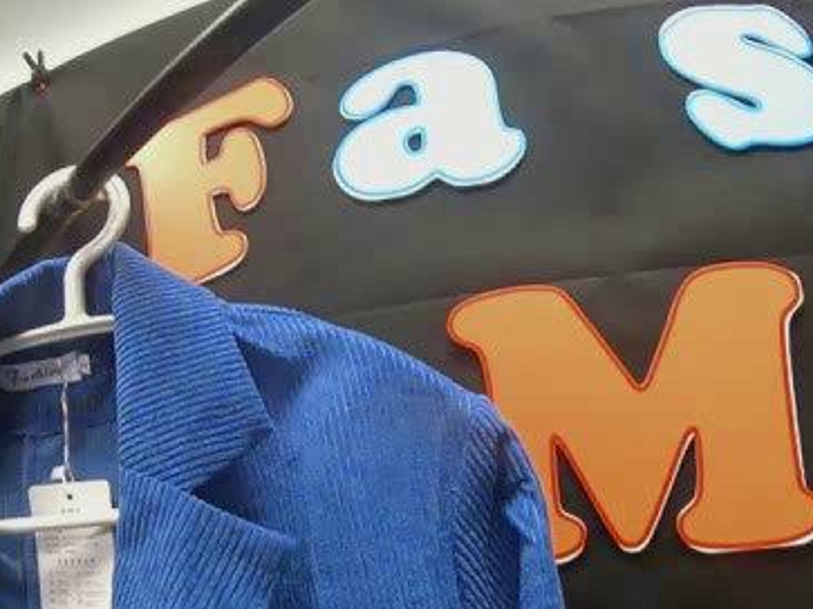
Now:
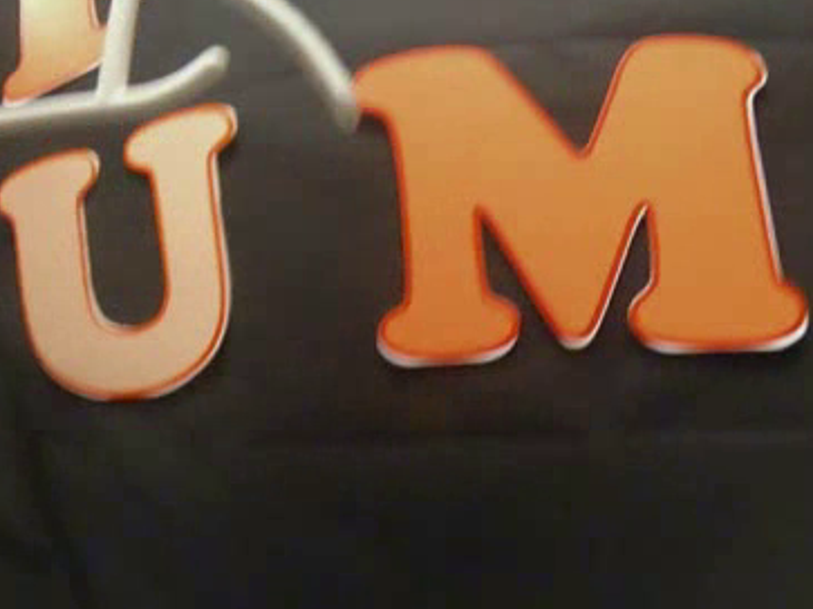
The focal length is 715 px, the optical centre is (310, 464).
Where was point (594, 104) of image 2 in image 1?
[653, 337]
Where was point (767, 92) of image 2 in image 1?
[803, 311]
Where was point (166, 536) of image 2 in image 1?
out of view
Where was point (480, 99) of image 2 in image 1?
[556, 336]
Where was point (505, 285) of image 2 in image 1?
[575, 503]
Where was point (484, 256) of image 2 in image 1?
[558, 478]
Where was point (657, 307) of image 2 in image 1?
[700, 518]
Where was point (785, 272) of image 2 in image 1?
[809, 478]
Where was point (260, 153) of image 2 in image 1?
hidden
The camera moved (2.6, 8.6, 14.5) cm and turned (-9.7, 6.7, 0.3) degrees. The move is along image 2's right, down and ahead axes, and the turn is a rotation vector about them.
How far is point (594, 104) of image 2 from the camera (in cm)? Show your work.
Same point in image 1: (653, 337)
Lens distortion: too large to triangulate
Depth ≈ 49.9 cm
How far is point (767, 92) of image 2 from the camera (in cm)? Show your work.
Same point in image 1: (803, 311)
Lens distortion: too large to triangulate
Depth ≈ 43.9 cm
